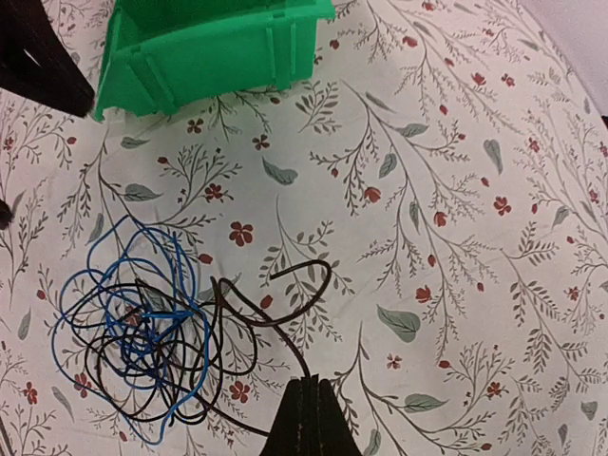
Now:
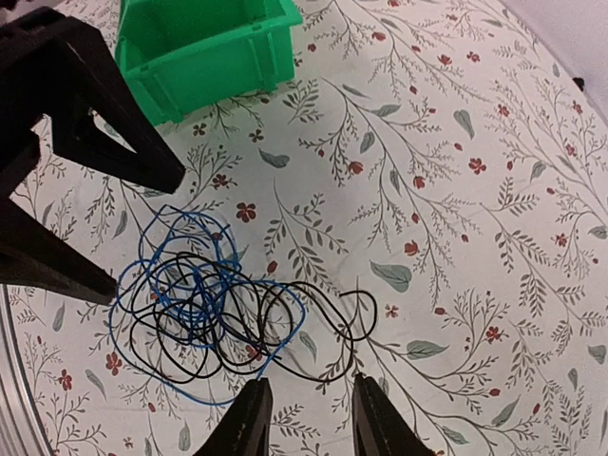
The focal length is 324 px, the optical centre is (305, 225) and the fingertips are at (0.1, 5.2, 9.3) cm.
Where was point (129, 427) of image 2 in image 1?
[98, 453]
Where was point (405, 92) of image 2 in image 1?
[434, 111]
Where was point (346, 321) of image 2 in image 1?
[343, 370]
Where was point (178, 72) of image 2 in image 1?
[176, 57]
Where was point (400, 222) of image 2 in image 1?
[415, 264]
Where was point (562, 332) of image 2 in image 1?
[560, 388]
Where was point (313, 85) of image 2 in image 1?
[332, 88]
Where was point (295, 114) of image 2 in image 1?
[309, 121]
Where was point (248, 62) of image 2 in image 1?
[262, 53]
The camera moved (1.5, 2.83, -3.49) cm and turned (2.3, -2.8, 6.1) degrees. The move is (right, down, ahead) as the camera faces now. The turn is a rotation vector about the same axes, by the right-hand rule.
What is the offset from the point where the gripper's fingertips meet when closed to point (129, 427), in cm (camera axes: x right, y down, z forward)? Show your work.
In image 1: (98, 453)
Lens distortion: too large to triangulate
Depth by eye ≈ 20.1 cm
Right of the camera ≈ -14.3 cm
Down from the camera ≈ 16.4 cm
Offset = (right, down, depth) - fingertips = (-14.3, 16.4, 20.1) - (0.1, 5.2, 9.3) = (-14.4, 11.2, 10.8) cm
Between the fingers? no
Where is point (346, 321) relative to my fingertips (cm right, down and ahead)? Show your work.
In image 1: (343, 370)
Lens distortion: too large to triangulate
Depth by eye ≈ 22.0 cm
Right of the camera ≈ 2.9 cm
Down from the camera ≈ 6.8 cm
Offset = (right, down, depth) - fingertips = (2.9, 6.8, 22.0) - (0.1, 5.2, 9.3) = (2.8, 1.6, 12.7) cm
Between the fingers? no
